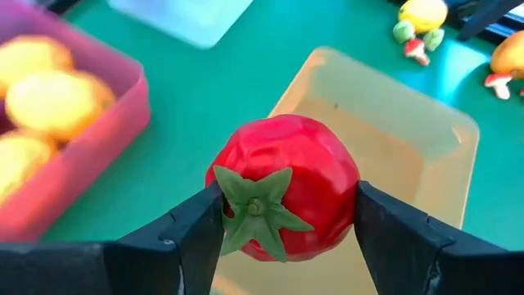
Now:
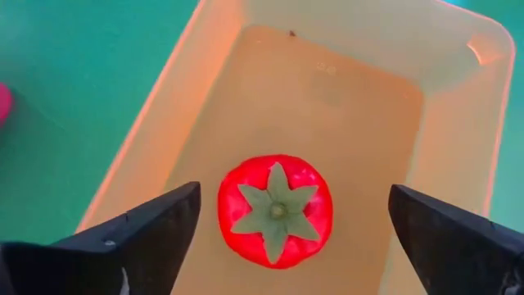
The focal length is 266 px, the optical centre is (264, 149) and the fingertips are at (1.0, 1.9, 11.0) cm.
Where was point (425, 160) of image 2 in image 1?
[423, 204]
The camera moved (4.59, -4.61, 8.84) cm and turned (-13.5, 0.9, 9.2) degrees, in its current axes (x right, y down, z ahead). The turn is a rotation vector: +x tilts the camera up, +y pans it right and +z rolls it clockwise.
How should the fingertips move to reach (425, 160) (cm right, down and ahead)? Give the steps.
Same point in image 1: (423, 204)
Lens distortion: small
Without the rotation = (423, 204) rotated by (13.5, -0.9, -9.2) degrees = (418, 115)
Shift in y = 115 - 160 = -45 px
Pixels from centre = 115 - 149 = -34 px
Depth = (focal length * move down - pixels from centre * move ahead) / shift = (266 * (-4.61) - (-34) * 8.84) / (-45) = (-1226.26 - (-300.56)) / (-45) = -925.7 / (-45) = 20.6 cm
Right of the camera = (x - centre x) * depth / focal length = (425 - 264) * 20.6 / 266 = 12.5 cm
Down from the camera = (y - centre y) * depth / focal length = (160 - 149) * 20.6 / 266 = 0.9 cm
Offset = (right, down, depth) - fingertips = (12.5, 0.9, 20.6) - (1.0, 1.9, 11.0) = (11.5, -1.0, 9.6) cm
Is that point where the fingertips would close? no
